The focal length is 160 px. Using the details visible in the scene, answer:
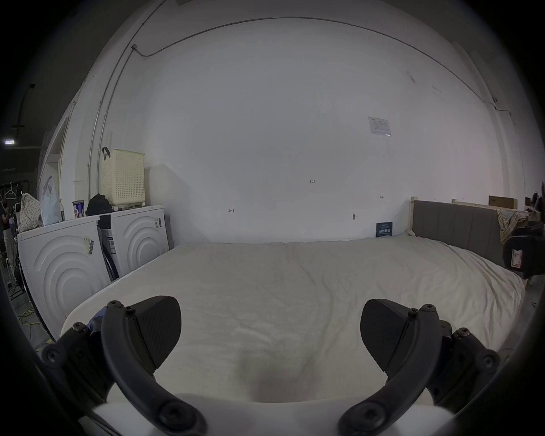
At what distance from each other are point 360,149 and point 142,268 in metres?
1.73

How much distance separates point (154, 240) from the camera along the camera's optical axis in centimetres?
104.7

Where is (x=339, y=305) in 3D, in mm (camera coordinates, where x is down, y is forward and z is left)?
(280, 448, -217)

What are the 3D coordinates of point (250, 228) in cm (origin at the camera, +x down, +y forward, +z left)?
(7.8, 127.7, 18.0)

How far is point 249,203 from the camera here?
4.106ft

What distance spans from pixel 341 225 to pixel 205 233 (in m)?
1.14

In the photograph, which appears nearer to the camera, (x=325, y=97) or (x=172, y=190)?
(x=325, y=97)

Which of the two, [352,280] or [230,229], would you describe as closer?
[352,280]

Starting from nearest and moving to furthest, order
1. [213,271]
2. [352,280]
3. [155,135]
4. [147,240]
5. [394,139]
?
[352,280] < [213,271] < [147,240] < [394,139] < [155,135]

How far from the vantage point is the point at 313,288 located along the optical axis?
1.844 feet

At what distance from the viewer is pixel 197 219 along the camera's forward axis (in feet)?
4.28

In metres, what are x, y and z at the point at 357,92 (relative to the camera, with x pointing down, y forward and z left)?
(-1.156, 1.039, -0.768)

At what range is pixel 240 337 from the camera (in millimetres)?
341

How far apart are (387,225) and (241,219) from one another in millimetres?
1257

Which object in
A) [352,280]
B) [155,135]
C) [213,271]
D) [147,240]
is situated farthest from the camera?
[155,135]

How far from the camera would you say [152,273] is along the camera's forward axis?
64.8 centimetres

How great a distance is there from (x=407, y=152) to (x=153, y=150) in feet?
8.09

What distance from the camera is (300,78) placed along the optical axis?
1062 millimetres

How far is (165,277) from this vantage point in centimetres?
62.7

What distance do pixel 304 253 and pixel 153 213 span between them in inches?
45.66

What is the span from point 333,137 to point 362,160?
0.30m

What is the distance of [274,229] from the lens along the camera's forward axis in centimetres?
126.2
